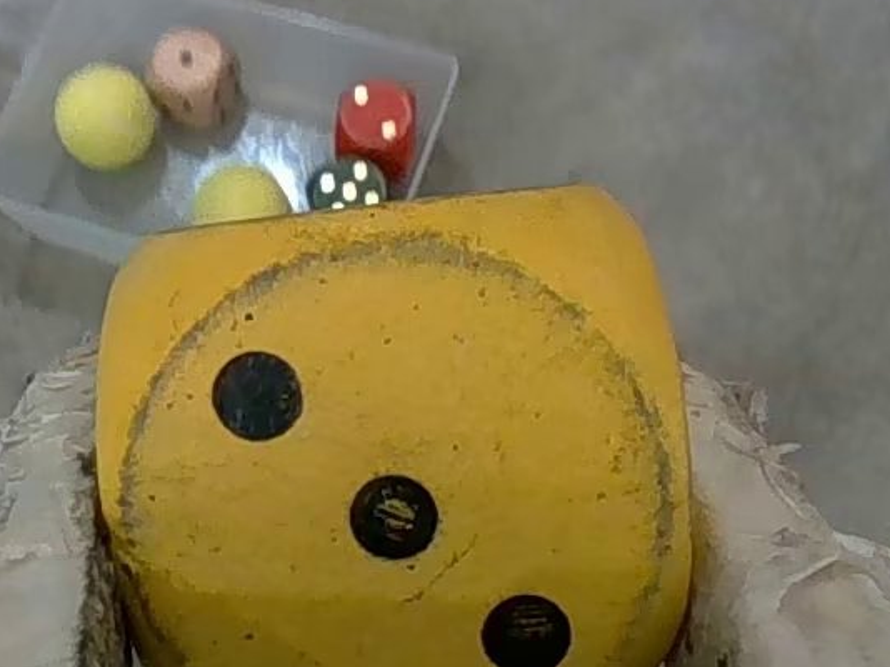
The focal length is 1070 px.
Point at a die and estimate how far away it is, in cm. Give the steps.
Pixel: (374, 120)
Edge pixels: (375, 80), (375, 164)
Size in the image = 164 - 80 = 84 px
Real size ≈ 5.3 cm
Depth = focal length · real size / size in the image = 1070 · 5.3 / 84 = 67.5 cm
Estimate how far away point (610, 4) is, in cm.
72.8
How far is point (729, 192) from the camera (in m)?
0.688
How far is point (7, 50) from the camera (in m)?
0.762
